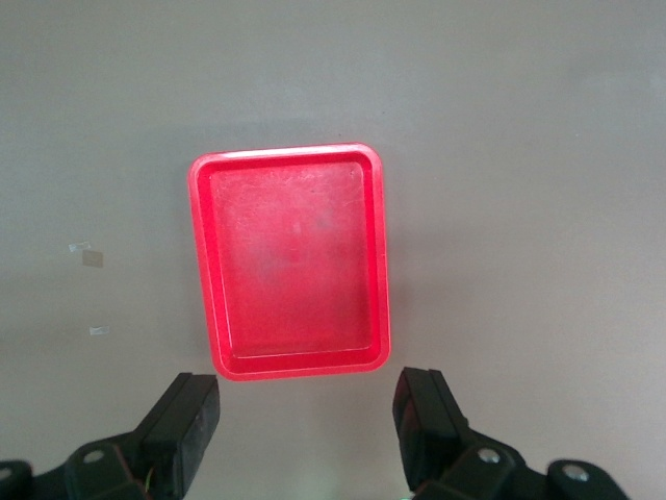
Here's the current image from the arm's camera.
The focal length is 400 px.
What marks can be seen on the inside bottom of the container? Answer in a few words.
Faint scuffs and scratches
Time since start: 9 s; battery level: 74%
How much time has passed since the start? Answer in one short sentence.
9 seconds have passed since the start.
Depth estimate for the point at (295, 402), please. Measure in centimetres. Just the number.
64.2
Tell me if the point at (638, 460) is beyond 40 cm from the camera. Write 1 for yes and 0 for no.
1
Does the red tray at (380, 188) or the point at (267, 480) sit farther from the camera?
point at (267, 480)
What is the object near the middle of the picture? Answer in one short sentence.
It is a shallow red tray with rounded corners.
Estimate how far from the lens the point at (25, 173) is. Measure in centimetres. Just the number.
56.4
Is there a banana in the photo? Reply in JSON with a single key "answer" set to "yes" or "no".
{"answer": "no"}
